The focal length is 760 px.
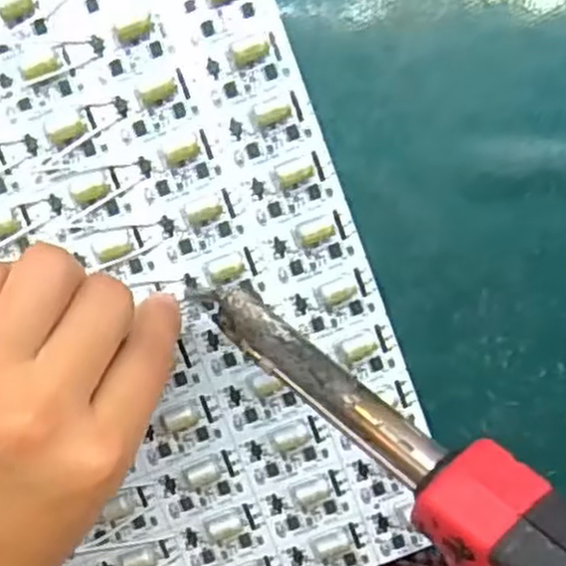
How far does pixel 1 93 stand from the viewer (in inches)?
10.61

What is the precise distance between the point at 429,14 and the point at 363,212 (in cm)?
7.2

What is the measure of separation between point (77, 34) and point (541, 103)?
0.556 ft

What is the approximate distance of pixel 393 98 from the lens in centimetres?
30.1

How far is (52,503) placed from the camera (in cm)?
19.7

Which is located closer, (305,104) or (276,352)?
(276,352)

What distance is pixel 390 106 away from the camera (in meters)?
0.301

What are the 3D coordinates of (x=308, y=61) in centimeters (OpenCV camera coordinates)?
(0.6, -7.7, 29.5)

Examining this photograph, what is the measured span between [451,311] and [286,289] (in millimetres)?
63

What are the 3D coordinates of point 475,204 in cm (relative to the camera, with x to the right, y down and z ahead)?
(6.7, -2.6, 30.8)

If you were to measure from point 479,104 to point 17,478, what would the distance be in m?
0.213

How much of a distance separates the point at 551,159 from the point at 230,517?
0.576ft

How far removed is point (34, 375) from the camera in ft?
0.653

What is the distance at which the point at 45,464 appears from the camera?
19.2 cm

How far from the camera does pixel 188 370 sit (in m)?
0.282

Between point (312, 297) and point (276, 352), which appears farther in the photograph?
point (312, 297)

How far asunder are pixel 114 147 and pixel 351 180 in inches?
3.45

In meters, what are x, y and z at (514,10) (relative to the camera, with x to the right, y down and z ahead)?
(0.077, -0.093, 0.311)

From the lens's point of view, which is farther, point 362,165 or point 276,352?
point 362,165

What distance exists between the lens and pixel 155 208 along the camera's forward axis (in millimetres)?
281

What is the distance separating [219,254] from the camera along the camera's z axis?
0.935 ft
